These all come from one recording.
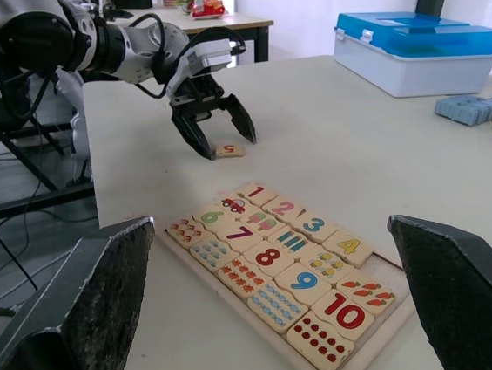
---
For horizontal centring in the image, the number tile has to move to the left.
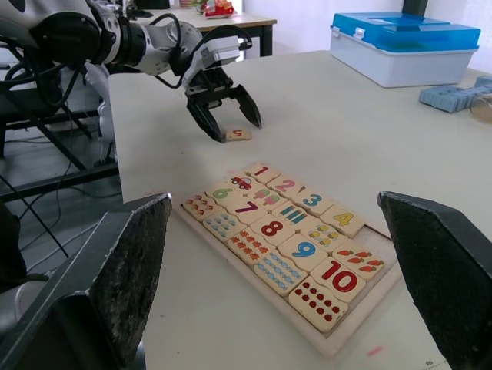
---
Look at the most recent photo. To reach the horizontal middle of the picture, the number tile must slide left.
